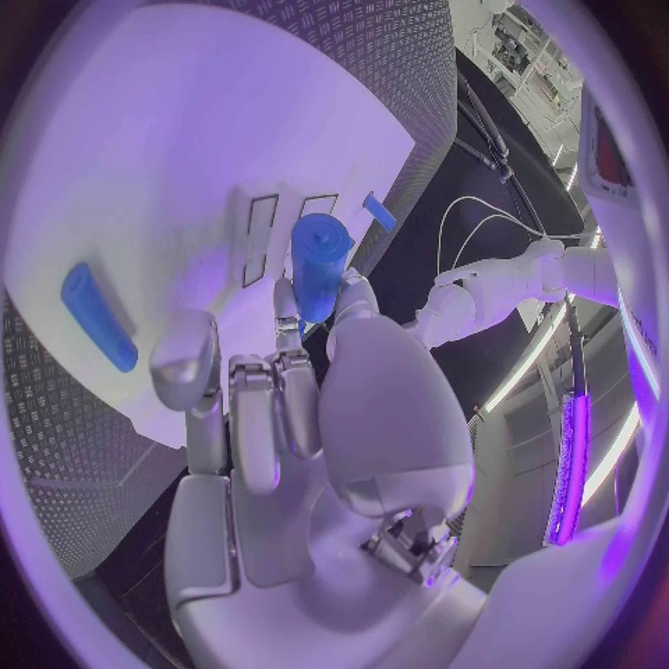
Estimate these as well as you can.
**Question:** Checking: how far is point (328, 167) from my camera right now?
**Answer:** about 4.9 inches

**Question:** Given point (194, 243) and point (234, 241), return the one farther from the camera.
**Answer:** point (234, 241)

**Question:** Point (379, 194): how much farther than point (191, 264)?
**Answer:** about 6.2 inches

